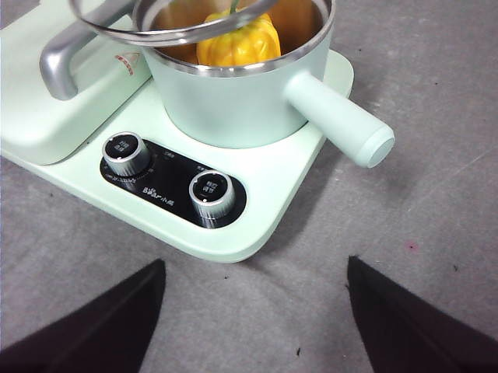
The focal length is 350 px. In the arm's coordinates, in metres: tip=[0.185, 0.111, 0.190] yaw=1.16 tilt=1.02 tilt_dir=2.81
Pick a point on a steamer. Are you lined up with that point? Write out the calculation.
Steamer: pixel (233, 101)
Spot straight below the gripper: (279, 365)
Gap right in the image: about -0.024 m
Gap up in the image: about 0.154 m
Image right, in the arm's axes = (cos(yaw), sin(yaw)) = (cos(1.16), sin(1.16)) = (0.399, 0.917)
Image up, in the arm's axes = (-sin(yaw), cos(yaw)) = (-0.917, 0.399)
Move = gap right * image right + gap up * image up = -0.024 * (0.399, 0.917) + 0.154 * (-0.917, 0.399) = (-0.151, 0.039) m
Target = tip + move = (0.185, 0.111) + (-0.151, 0.039) = (0.034, 0.150) m
Length of the move = sqrt((-0.151)^2 + 0.039^2) = 0.156 m
Lined up (within 0.02 m)? 0.156 >= 0.02, so no
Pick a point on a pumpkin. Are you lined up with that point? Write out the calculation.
Pumpkin: pixel (236, 40)
Spot straight below the gripper: (279, 365)
Gap right in the image: about -0.025 m
Gap up in the image: about 0.235 m
Image right, in the arm's axes = (cos(yaw), sin(yaw)) = (cos(1.16), sin(1.16)) = (0.399, 0.917)
Image up, in the arm's axes = (-sin(yaw), cos(yaw)) = (-0.917, 0.399)
Move = gap right * image right + gap up * image up = -0.025 * (0.399, 0.917) + 0.235 * (-0.917, 0.399) = (-0.225, 0.071) m
Target = tip + move = (0.185, 0.111) + (-0.225, 0.071) = (-0.040, 0.182) m
Length of the move = sqrt((-0.225)^2 + 0.071^2) = 0.236 m
Lined up (within 0.02 m)? 0.236 >= 0.02, so no
